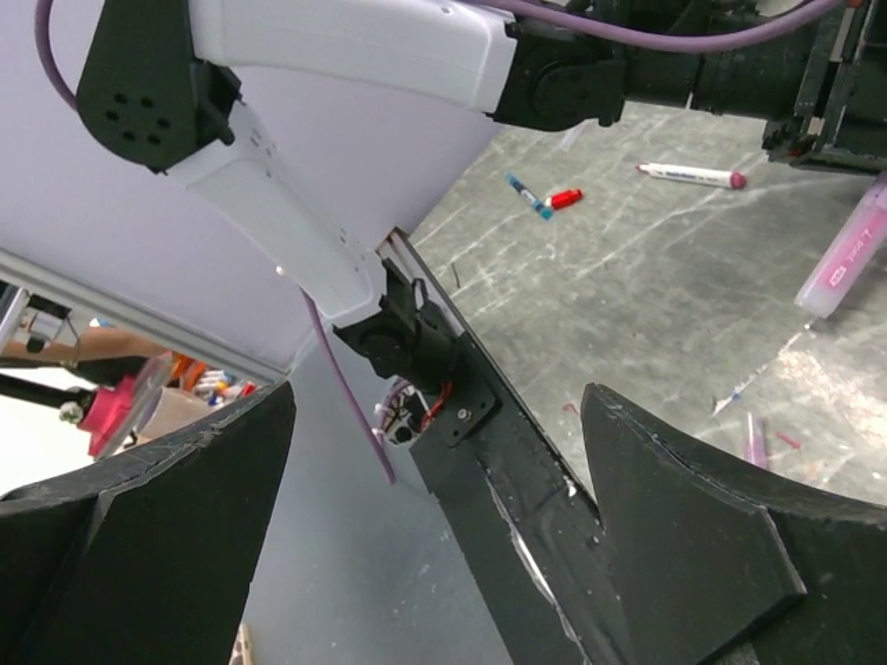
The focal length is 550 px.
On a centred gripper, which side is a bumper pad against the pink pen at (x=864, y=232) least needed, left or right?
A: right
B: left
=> B
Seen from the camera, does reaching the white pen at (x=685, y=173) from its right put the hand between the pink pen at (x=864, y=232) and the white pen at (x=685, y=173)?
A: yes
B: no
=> A
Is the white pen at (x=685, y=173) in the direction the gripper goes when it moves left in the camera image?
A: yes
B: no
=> B
